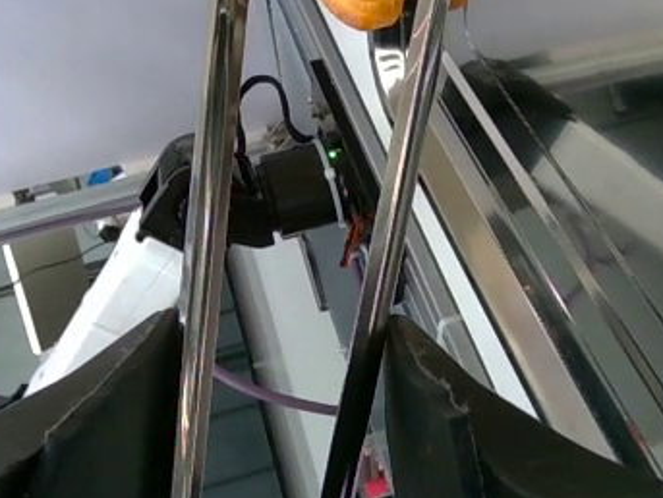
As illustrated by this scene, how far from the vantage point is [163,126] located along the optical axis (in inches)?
34.72

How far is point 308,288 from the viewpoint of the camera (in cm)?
294.3

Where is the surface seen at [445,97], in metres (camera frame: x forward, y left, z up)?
(0.297, -0.045, 0.059)

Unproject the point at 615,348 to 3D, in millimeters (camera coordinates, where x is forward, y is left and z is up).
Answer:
(210, -78, -27)

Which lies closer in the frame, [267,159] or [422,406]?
[422,406]

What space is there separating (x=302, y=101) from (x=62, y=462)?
2.275 feet

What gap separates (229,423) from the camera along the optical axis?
8.401ft

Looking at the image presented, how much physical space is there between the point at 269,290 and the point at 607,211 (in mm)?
2762

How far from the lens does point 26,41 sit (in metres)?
0.747

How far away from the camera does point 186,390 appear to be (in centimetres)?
13.4

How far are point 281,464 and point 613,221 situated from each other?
7.938 feet

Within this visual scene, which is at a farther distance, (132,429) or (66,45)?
(66,45)

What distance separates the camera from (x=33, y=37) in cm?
74.6

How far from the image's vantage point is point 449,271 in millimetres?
370

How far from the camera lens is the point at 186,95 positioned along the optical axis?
2.812 ft

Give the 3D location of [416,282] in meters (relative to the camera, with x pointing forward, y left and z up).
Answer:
(0.468, -0.052, -0.021)

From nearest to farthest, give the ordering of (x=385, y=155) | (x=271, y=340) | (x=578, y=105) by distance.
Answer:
(x=578, y=105) → (x=385, y=155) → (x=271, y=340)

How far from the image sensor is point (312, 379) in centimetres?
274.5

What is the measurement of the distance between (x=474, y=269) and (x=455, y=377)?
7.30 inches

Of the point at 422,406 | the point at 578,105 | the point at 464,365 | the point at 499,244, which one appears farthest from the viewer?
the point at 464,365

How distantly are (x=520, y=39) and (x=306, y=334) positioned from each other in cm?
265.3

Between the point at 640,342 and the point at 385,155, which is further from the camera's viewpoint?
the point at 385,155

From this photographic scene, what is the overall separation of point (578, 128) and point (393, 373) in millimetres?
101
